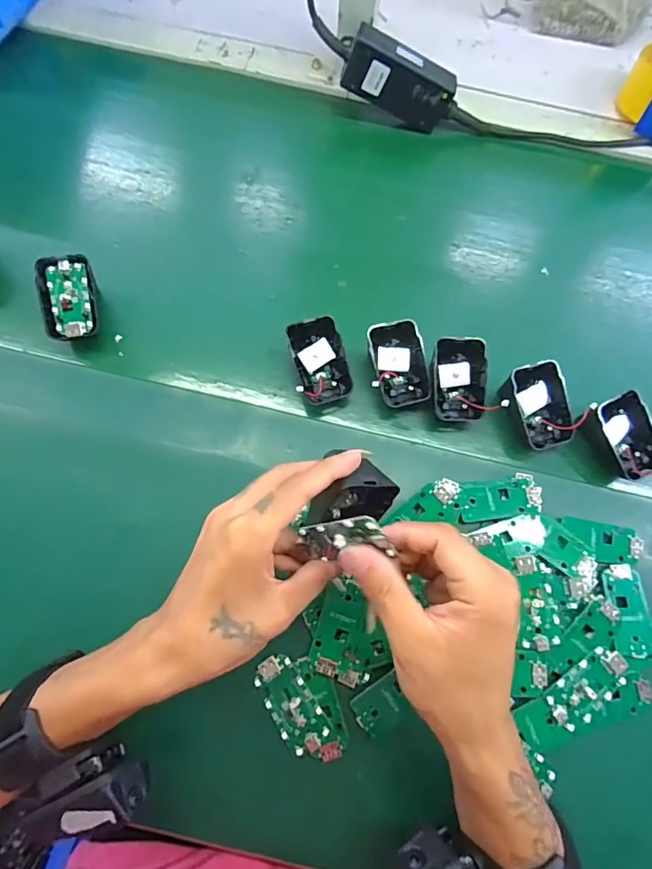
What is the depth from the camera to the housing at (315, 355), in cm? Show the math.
Opposite edges: (308, 320), (329, 405)
Physical span parallel to the image plane ≈ 7.3 cm
Span in the image = √((329 − 308)² + (405 − 320)²) = 88 px
Focal length ≈ 450 px
Depth = focal length × physical span ÷ span in the image = 450 × 7.3 ÷ 88 = 37.3 cm
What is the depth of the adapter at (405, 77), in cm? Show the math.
Opposite edges: (350, 53), (448, 110)
Physical span parallel to the image plane ≈ 12.1 cm
Span in the image = √((448 − 350)² + (110 − 53)²) = 113 px
Depth = focal length × physical span ÷ span in the image = 450 × 12.1 ÷ 113 = 48.2 cm
